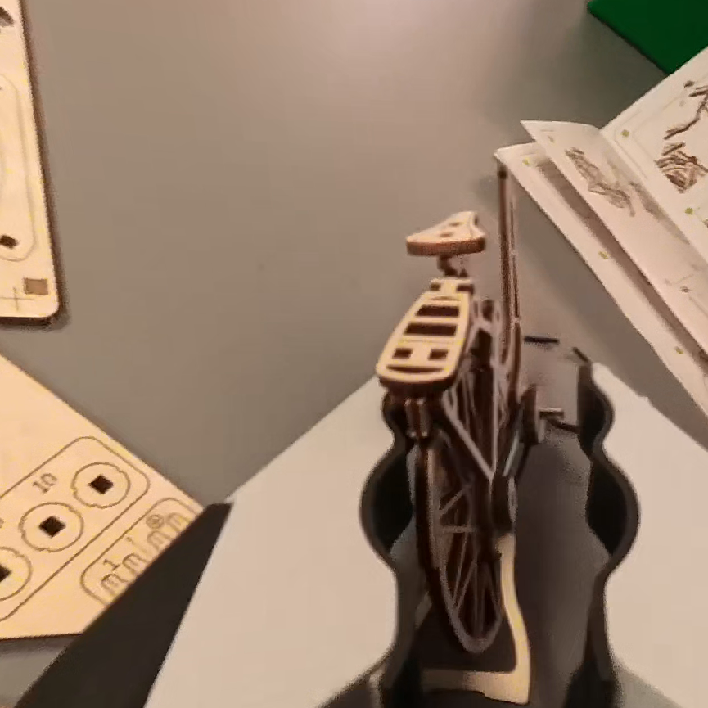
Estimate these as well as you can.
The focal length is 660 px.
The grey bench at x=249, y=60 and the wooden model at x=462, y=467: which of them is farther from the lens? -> The grey bench, I'd say.
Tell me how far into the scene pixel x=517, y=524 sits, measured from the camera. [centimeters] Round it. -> The camera is 18 centimeters from pixel x=517, y=524.
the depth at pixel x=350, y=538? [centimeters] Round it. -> About 9 centimeters.
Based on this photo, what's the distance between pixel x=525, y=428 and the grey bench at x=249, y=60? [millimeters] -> Roughly 164 millimeters.
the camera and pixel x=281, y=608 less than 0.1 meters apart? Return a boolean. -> True
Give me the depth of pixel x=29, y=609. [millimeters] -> The camera is 128 millimeters from pixel x=29, y=609.
